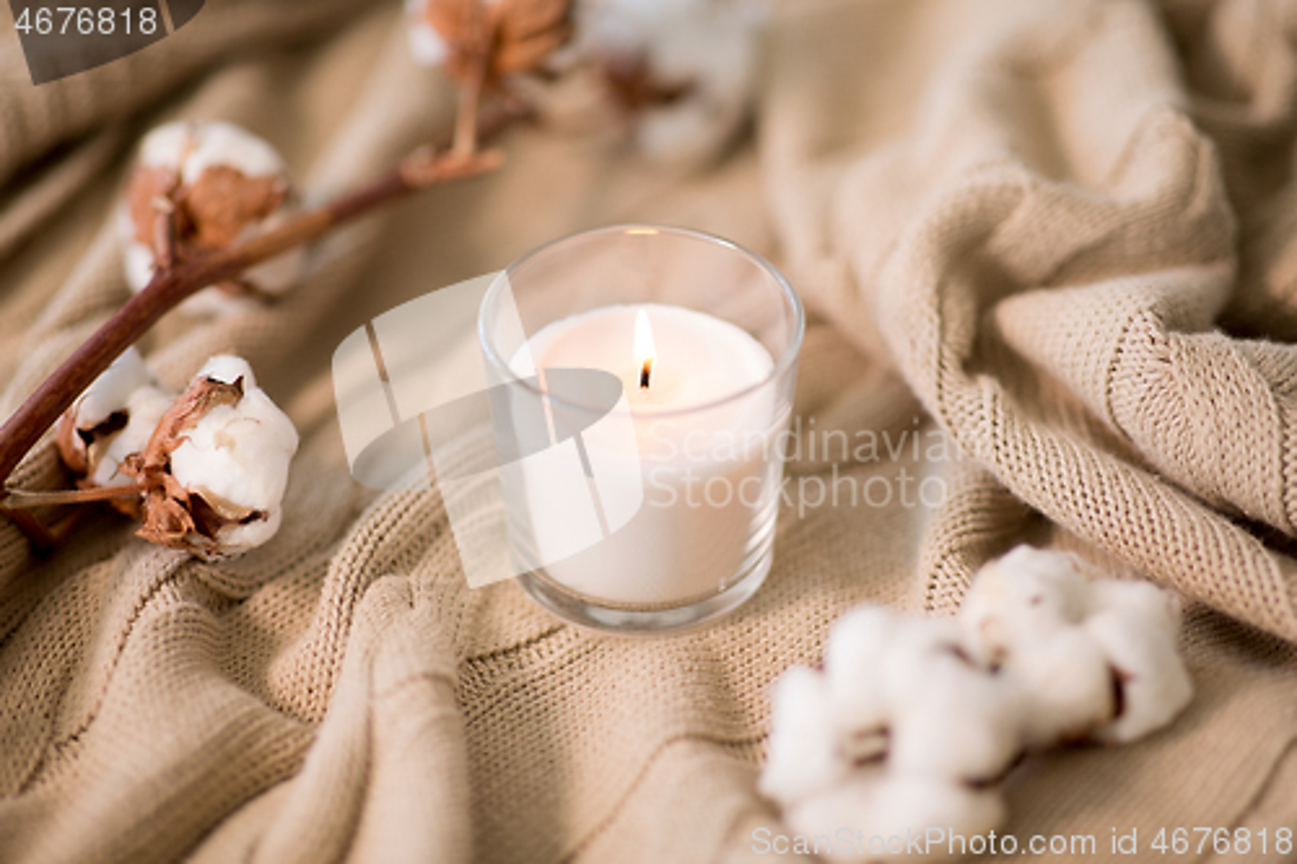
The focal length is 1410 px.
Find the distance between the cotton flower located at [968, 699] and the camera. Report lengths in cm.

The camera is 26.9 cm from the cotton flower located at [968, 699].

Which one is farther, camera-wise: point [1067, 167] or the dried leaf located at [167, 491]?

Point [1067, 167] is the more distant one.

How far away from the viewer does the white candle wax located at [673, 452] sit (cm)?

Depth: 30.7 cm.

